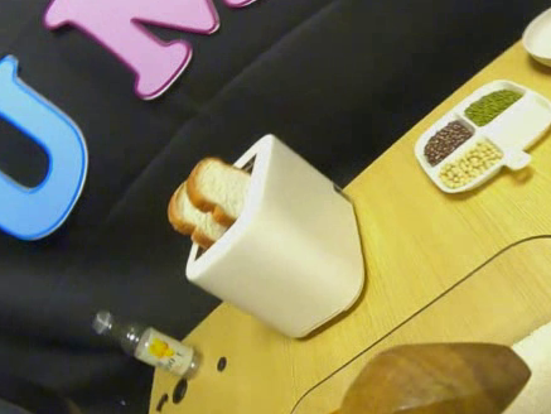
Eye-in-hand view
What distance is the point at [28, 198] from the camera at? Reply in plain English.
Its depth is about 65.7 centimetres.
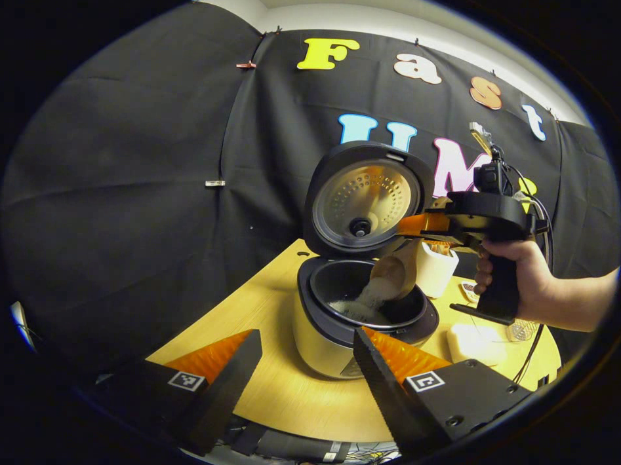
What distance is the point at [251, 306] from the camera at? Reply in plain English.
Its depth is about 42.2 centimetres.
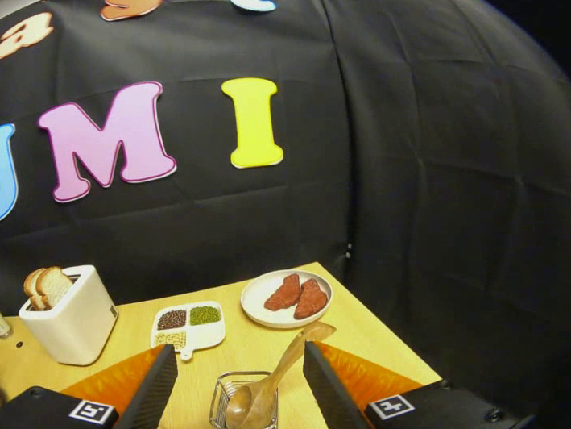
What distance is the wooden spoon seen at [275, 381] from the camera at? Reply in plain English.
Its depth is about 23.9 centimetres.
